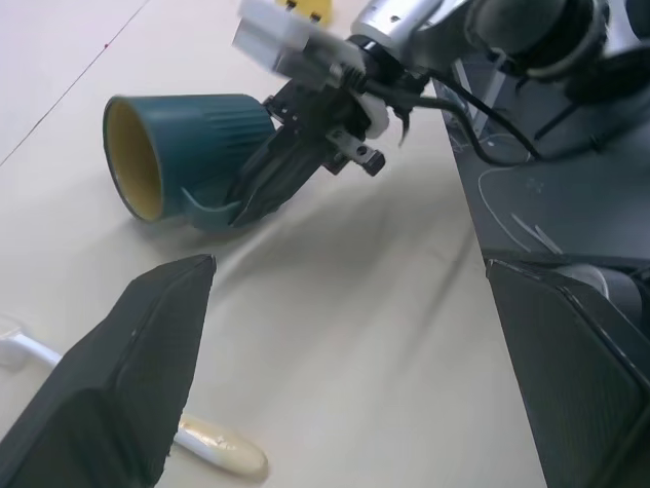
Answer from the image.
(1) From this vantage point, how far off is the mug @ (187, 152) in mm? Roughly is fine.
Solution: 248
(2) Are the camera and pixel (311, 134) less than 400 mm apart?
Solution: Yes.
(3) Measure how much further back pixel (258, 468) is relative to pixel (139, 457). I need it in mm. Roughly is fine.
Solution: 147
